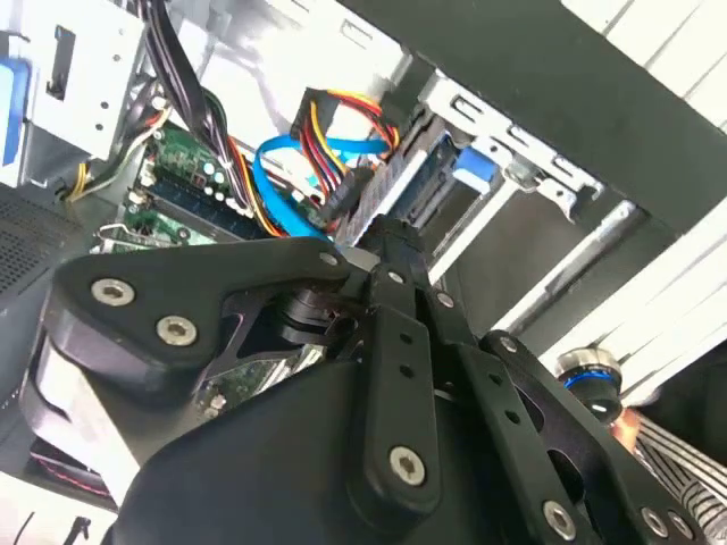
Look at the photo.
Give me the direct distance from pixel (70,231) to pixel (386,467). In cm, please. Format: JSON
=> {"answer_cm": 35.9}
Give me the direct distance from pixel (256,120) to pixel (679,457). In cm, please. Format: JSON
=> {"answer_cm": 77.7}
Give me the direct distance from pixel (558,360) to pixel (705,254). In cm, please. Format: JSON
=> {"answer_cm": 15.9}
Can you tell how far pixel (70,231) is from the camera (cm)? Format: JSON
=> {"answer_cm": 33.7}
